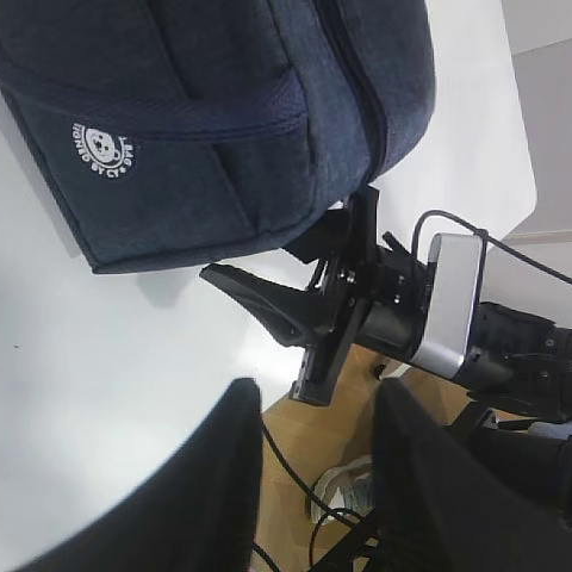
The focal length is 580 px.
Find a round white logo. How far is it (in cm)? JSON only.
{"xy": [109, 154], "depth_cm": 28.6}
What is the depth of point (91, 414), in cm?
35.1
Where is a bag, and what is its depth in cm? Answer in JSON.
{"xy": [211, 118], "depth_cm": 21.2}
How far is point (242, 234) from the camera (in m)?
0.271
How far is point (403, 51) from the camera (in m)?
0.263
